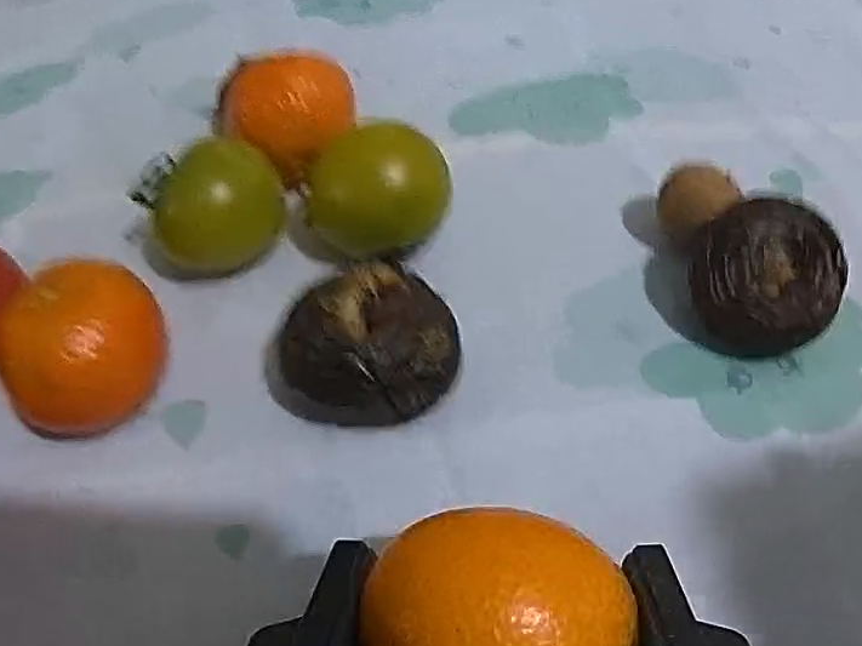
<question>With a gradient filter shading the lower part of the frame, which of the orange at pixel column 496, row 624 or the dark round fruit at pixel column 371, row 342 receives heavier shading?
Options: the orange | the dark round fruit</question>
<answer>the orange</answer>
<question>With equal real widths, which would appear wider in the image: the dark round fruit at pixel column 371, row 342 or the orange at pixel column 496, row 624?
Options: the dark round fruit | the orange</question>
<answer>the orange</answer>
